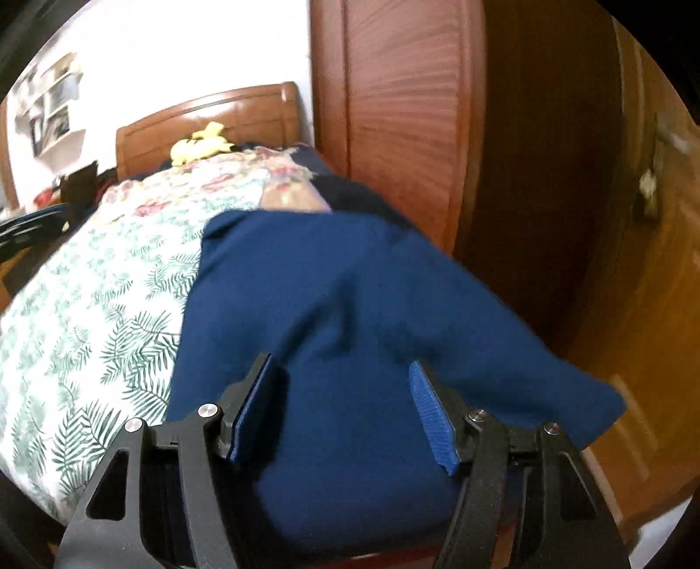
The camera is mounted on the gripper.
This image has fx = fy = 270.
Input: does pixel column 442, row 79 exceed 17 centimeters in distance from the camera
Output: yes
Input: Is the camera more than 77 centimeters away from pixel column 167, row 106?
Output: yes
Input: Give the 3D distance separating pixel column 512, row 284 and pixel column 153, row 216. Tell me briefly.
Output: Roughly 114.5 centimeters in a straight line.
